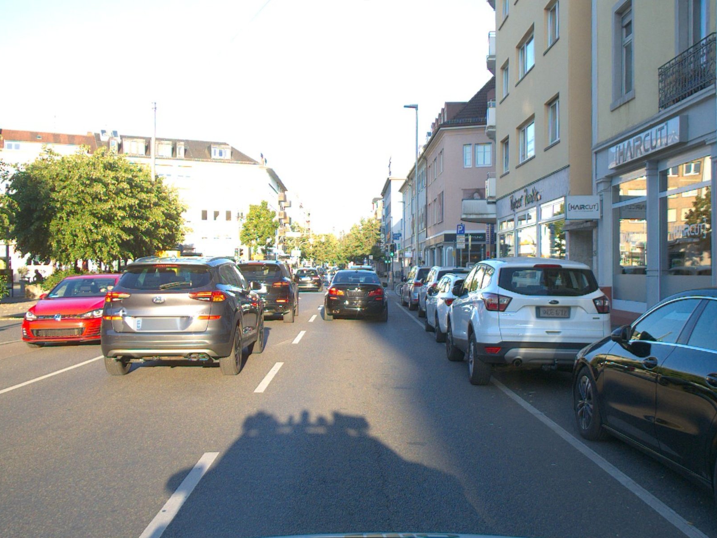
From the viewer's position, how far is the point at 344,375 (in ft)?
34.3

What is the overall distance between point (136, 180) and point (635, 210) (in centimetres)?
2830

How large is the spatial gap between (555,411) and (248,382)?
4092mm

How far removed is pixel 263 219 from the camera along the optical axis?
229 feet

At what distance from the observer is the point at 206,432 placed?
6.77 m

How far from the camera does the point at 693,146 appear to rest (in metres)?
14.3

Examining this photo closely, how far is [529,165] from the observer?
1065 inches

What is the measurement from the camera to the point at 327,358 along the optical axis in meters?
12.5

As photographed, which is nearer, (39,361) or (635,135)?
(39,361)

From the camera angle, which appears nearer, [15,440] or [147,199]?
[15,440]

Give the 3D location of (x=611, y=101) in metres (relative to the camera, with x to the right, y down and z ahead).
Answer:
(6.51, -4.08, 18.50)

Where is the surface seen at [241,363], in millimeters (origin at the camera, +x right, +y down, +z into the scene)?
(-1709, 1318, 10563)

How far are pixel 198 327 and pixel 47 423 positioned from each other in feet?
8.97

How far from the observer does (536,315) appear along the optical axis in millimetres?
8897

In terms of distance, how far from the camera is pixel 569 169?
72.4ft

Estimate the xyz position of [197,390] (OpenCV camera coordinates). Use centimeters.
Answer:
(-205, 147, 923)

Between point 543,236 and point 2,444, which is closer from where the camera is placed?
point 2,444

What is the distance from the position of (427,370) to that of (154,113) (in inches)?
1446

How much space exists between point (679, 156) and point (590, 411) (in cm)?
1020

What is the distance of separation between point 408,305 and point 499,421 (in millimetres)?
22883

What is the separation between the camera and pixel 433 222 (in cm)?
5999

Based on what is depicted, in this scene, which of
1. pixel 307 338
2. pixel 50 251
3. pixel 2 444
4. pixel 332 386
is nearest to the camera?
pixel 2 444

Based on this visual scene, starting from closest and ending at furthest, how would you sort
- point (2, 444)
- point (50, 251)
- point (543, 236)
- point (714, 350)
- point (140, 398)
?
point (714, 350)
point (2, 444)
point (140, 398)
point (543, 236)
point (50, 251)
